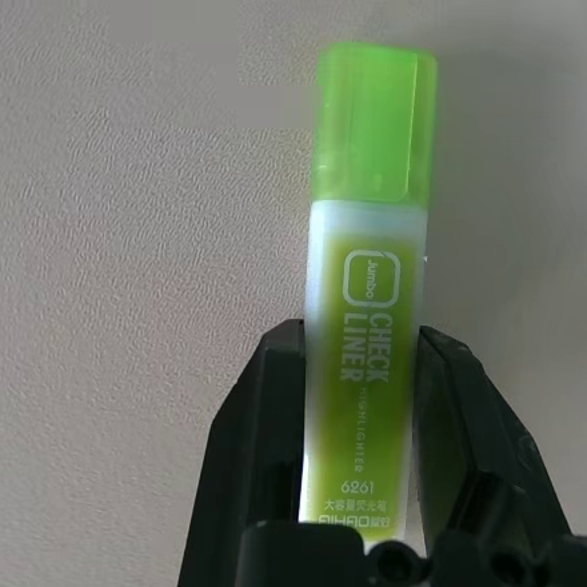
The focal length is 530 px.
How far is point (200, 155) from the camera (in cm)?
11.5
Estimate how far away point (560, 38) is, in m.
0.121
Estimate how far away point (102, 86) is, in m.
0.113
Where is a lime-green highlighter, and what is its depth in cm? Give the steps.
Pixel: (371, 170)
Edge pixels: (307, 291), (421, 297)
Apparent size = √((421 − 307)² + (297 − 291)²) = 114 px
Real size ≈ 2.2 cm
Distance = focal length × real size ÷ apparent size = 530 × 2.2 ÷ 114 = 10.2 cm
